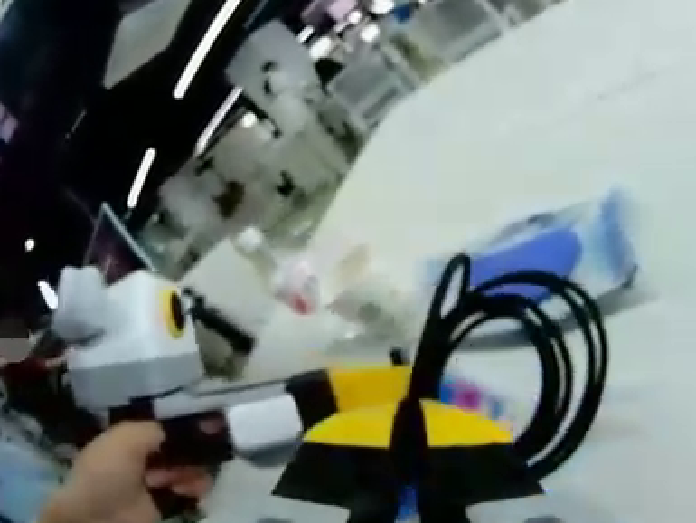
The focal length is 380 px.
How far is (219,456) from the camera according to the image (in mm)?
159

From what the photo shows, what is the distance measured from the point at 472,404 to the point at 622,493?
0.443 ft

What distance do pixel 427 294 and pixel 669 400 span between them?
0.809 feet

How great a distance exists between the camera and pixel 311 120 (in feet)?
11.39

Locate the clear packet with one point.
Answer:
(564, 237)

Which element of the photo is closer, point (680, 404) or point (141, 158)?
point (680, 404)

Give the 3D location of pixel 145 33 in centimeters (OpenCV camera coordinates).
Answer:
(-174.6, -179.0, 241.8)

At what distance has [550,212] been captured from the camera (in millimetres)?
321

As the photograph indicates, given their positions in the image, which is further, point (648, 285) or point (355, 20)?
point (355, 20)

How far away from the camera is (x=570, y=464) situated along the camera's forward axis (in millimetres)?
179

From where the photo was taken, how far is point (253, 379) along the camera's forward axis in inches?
24.00

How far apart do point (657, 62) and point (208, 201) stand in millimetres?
5271

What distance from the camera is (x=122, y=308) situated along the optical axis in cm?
16.8

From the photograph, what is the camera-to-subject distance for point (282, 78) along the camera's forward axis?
330.2 centimetres

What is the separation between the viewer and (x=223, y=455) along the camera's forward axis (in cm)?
15.9

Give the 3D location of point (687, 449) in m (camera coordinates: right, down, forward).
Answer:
(0.173, 0.107, 0.124)

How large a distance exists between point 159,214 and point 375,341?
523.8cm

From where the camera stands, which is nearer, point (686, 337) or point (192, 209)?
point (686, 337)
